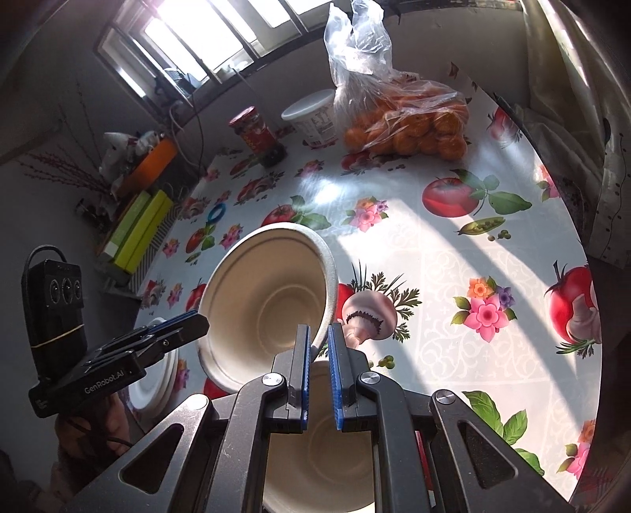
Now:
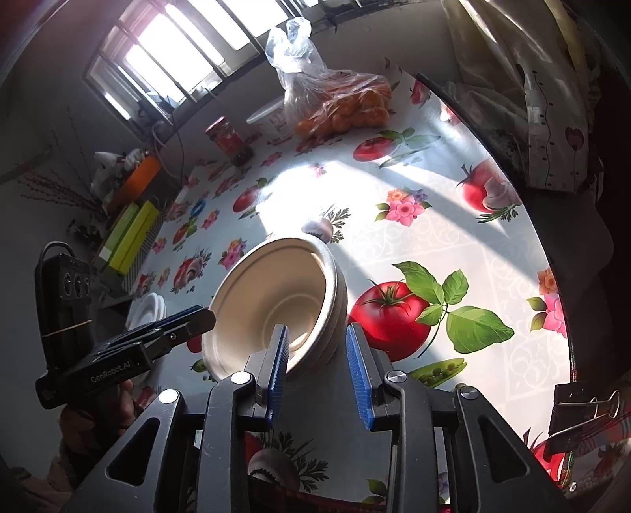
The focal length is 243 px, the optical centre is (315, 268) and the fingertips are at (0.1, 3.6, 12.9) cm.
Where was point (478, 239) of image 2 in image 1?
[551, 375]
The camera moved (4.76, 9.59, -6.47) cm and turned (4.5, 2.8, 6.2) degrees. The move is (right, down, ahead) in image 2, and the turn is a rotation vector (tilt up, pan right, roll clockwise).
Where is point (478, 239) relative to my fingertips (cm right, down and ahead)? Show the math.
In image 1: (551, 375)
Lens distortion: too large to triangulate
Estimated depth ≈ 17.2 cm
Right of the camera ≈ 14.0 cm
Down from the camera ≈ -2.4 cm
Offset = (right, down, depth) - fingertips = (14.0, -2.4, 17.2) - (0.1, 3.6, 12.9) = (13.9, -6.0, 4.3) cm
Is that point where the fingertips would close? no
